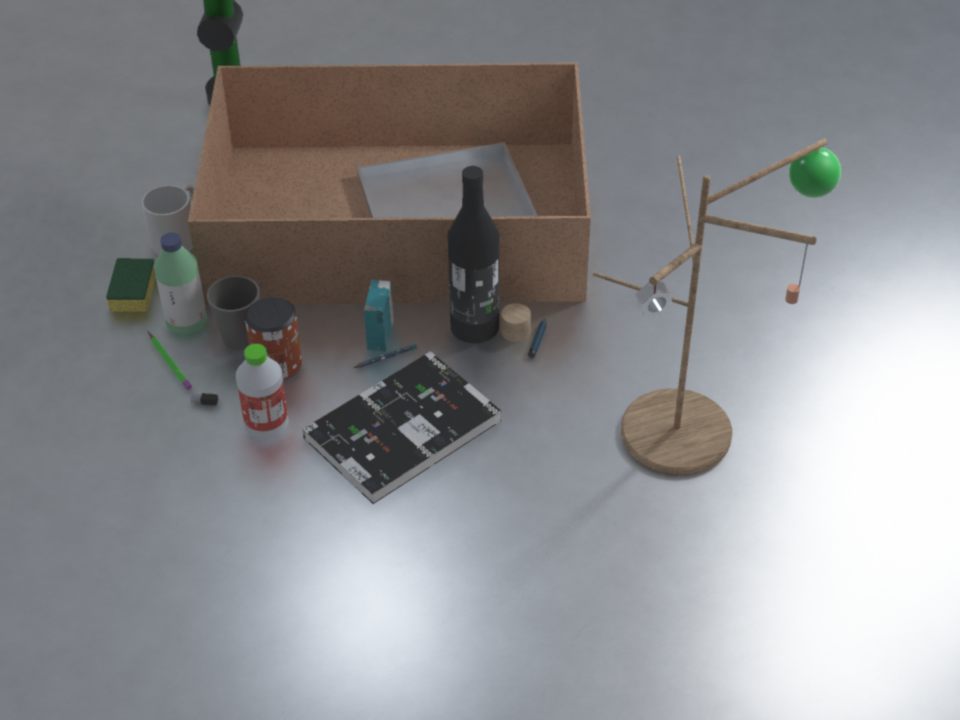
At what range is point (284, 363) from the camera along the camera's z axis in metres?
2.31

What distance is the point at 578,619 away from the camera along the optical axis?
2.03 m

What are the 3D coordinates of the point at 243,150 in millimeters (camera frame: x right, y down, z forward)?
(-411, -364, 2724)

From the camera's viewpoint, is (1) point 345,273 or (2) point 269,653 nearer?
(2) point 269,653

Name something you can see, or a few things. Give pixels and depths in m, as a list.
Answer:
- can (276, 332): 2.261 m
- bottle (474, 265): 2.275 m

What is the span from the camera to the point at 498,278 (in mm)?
2330

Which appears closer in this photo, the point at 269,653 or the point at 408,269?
the point at 269,653

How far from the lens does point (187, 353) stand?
93.66 inches

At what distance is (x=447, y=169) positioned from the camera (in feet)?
8.78

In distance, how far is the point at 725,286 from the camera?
247.4 centimetres

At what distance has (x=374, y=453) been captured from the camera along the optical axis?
7.232 feet

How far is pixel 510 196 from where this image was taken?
262.5 cm

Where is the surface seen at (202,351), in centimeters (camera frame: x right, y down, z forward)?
(-42.2, -1.3, 238.2)

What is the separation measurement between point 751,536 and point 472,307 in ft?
1.76

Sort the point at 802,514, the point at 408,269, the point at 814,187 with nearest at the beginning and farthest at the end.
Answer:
the point at 814,187, the point at 802,514, the point at 408,269

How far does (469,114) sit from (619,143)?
10.63 inches

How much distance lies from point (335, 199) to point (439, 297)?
1.012ft

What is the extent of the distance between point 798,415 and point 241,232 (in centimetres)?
86.7
